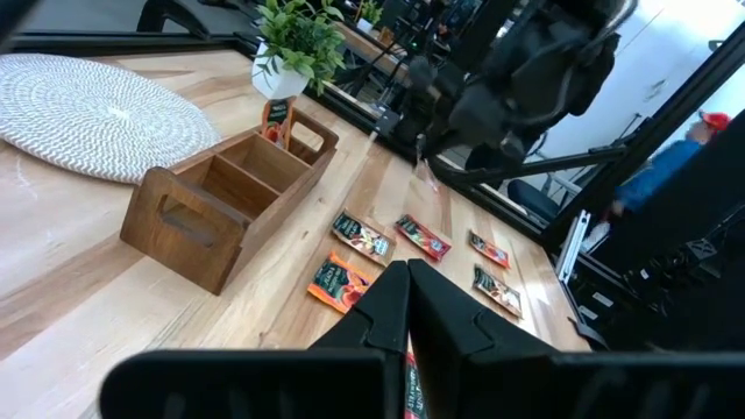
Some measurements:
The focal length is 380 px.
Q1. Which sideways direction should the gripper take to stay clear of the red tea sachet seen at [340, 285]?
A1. right

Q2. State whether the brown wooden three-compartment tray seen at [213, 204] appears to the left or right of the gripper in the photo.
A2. left

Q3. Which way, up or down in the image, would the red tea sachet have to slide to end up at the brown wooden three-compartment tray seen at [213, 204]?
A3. up

